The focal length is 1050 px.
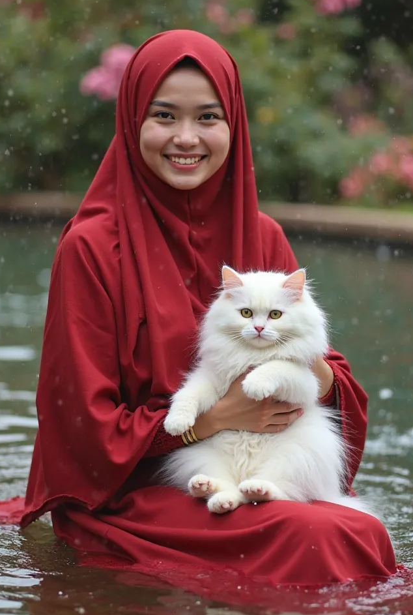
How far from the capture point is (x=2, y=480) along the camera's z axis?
4.90m

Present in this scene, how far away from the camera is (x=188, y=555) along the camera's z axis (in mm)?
3173

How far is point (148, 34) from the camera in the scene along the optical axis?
47.1ft

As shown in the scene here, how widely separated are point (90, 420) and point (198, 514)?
439mm

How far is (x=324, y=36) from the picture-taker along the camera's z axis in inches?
611

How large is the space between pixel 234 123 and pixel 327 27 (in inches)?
486

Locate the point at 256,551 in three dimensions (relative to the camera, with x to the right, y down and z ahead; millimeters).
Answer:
(147, 718, 3077)

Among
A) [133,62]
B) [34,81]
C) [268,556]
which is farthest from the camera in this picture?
[34,81]

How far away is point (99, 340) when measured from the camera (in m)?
3.35

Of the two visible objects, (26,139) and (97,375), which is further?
(26,139)

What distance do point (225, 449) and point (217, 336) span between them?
36 centimetres

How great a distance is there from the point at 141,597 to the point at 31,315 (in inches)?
230

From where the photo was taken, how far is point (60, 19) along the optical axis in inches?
609

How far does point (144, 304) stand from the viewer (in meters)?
3.40

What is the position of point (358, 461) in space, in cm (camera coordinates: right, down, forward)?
(54, 54, 370)

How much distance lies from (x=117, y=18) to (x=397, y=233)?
5622 mm

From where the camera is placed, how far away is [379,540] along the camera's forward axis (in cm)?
317

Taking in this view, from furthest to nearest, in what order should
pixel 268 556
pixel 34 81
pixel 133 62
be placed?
1. pixel 34 81
2. pixel 133 62
3. pixel 268 556

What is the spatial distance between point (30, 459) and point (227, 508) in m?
2.31

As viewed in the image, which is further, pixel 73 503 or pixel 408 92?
pixel 408 92

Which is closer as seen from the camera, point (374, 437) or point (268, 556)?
point (268, 556)

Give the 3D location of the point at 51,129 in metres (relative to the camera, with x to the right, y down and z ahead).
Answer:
(-2.23, -2.57, 15.14)

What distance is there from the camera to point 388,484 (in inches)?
197
